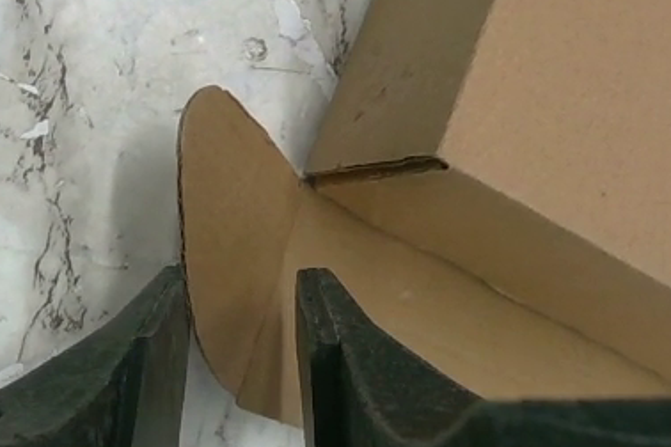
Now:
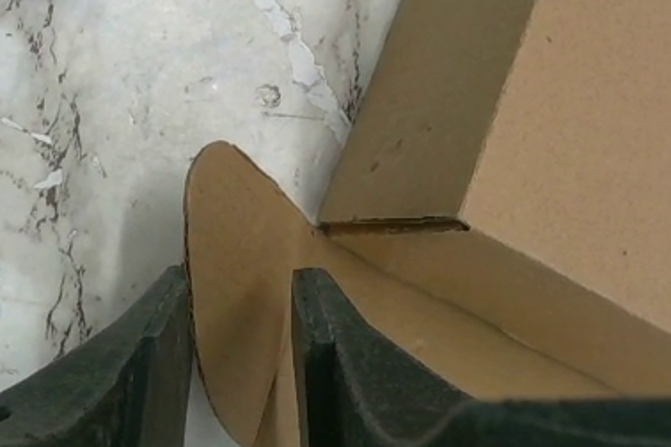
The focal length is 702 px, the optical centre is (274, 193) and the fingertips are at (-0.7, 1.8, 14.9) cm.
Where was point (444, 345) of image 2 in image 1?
[431, 297]
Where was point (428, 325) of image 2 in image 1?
[415, 277]
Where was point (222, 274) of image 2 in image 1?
[213, 219]
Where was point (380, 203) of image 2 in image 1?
[364, 149]
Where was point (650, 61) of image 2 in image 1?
[633, 5]
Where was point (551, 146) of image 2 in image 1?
[530, 87]
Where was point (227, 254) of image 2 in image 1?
[218, 200]
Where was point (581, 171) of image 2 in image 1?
[560, 112]
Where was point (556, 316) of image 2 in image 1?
[539, 263]
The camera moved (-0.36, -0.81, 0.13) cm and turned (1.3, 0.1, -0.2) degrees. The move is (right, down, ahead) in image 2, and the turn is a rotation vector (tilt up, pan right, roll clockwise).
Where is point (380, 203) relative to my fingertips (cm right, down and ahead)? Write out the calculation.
Same point in image 1: (364, 149)
Lens distortion: small
Corrected for the turn = (364, 149) rotated by (-1.3, -0.1, 0.2) degrees = (363, 165)
Disparity in y = 165 - 203 = -38 px
Pixels from centre = 165 - 193 = -28 px
Depth = (focal length * move down - pixels from centre * move ahead) / disparity = (702 * (-0.81) - (-28) * 0.13) / (-38) = (-568.62 - (-3.64)) / (-38) = -564.98 / (-38) = 14.9 cm
Right of the camera = (x - centre x) * depth / focal length = (380 - 274) * 14.9 / 702 = 2.2 cm
Down from the camera = (y - centre y) * depth / focal length = (203 - 193) * 14.9 / 702 = 0.2 cm
Offset = (right, down, depth) - fingertips = (2.2, 0.2, 14.9) - (-0.7, 1.8, 14.9) = (2.9, -1.6, 0.0) cm
Between the fingers? maybe
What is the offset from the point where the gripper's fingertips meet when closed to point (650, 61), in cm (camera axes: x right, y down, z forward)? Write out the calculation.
Same point in image 1: (633, 5)
Lens distortion: small
Corrected for the turn = (633, 5) rotated by (-1.3, -0.1, 0.2) degrees = (630, 23)
Disparity in y = 23 - 61 = -38 px
Pixels from centre = 23 - 193 = -170 px
Depth = (focal length * move down - pixels from centre * move ahead) / disparity = (702 * (-0.81) - (-170) * 0.13) / (-38) = (-568.62 - (-22.1)) / (-38) = -546.52 / (-38) = 14.4 cm
Right of the camera = (x - centre x) * depth / focal length = (650 - 274) * 14.4 / 702 = 7.7 cm
Down from the camera = (y - centre y) * depth / focal length = (61 - 193) * 14.4 / 702 = -2.7 cm
Offset = (right, down, depth) - fingertips = (7.7, -2.7, 14.4) - (-0.7, 1.8, 14.9) = (8.4, -4.5, -0.5) cm
Between the fingers? no
